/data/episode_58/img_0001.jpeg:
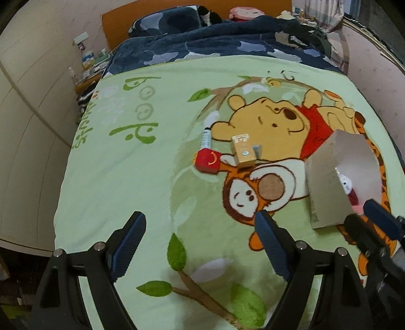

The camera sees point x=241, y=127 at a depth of 49.2 cm.
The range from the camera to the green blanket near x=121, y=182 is 43.4 cm.
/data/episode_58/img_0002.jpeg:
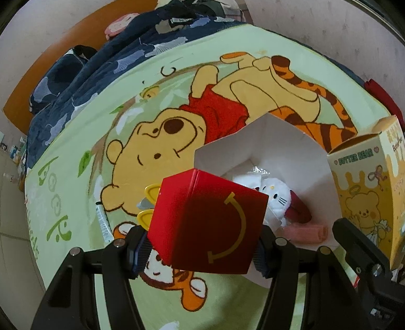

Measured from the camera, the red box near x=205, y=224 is 7.5 cm away.
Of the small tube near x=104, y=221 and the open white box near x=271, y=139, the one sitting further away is the small tube.
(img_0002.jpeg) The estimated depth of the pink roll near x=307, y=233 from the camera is 18.1 cm.
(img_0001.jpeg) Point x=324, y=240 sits 31.0 cm from the camera.
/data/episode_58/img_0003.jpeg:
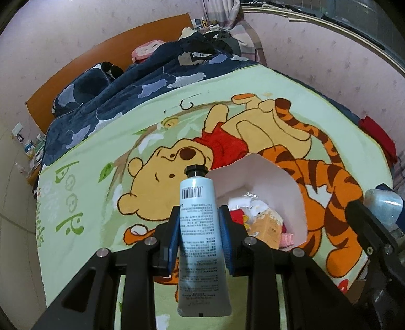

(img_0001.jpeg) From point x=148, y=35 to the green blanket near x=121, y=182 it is 136.2 cm.
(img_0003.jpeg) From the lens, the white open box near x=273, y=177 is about 29.7 cm away.
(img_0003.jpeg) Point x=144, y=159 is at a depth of 56.4 cm.
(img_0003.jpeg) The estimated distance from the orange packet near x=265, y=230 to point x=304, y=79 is 143.3 cm.
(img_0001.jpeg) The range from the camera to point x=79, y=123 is 116.0 cm.
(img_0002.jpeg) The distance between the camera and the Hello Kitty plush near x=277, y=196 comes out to 24.2 cm.
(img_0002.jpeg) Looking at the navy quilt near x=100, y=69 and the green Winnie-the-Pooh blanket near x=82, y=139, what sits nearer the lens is the green Winnie-the-Pooh blanket.
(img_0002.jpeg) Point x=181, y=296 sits 26.2 cm from the camera.
